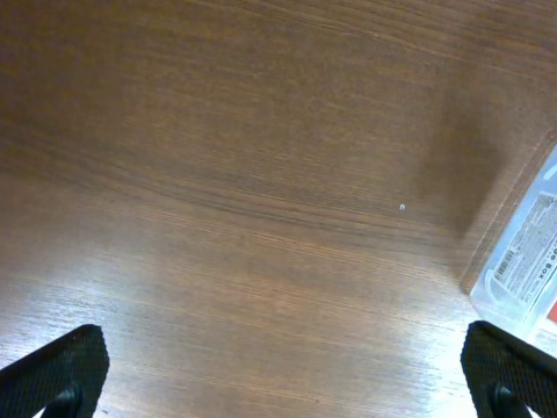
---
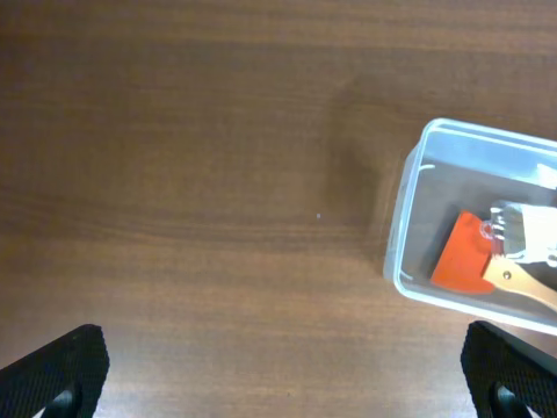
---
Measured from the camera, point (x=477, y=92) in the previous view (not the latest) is 30.1 cm away.
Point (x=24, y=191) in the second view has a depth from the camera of 49.1 cm.
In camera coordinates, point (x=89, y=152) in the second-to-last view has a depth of 33.1 cm.
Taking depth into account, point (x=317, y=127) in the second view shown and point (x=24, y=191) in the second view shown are 38.6 cm apart.
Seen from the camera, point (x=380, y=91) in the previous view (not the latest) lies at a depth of 30.5 cm.
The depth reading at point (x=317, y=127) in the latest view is 48.6 cm.
